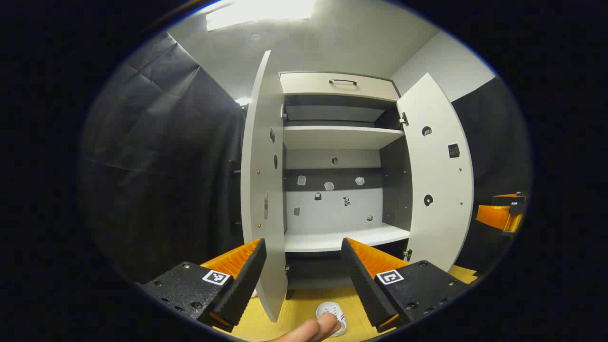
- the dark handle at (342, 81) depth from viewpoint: 0.52 m
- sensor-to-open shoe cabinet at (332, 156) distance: 0.72 m
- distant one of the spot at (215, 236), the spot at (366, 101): The spot at (215, 236)
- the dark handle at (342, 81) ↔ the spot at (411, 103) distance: 0.30 m
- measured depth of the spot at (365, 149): 0.72 m
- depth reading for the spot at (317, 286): 0.40 m
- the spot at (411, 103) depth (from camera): 0.39 m
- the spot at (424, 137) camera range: 0.36 m
